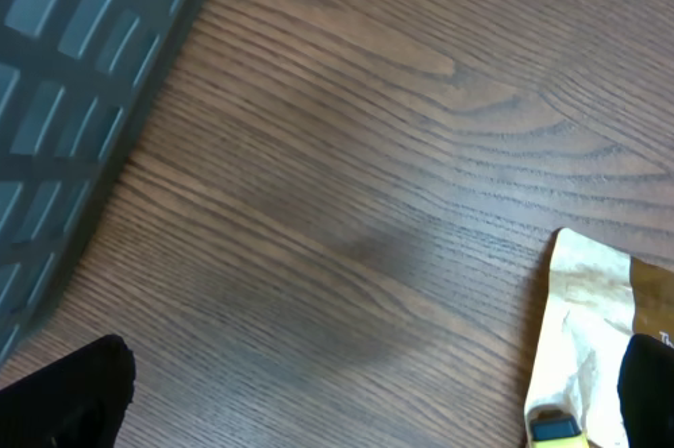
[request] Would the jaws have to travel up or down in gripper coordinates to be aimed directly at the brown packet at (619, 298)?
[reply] Down
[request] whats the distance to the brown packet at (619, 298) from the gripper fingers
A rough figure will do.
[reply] About 18 cm
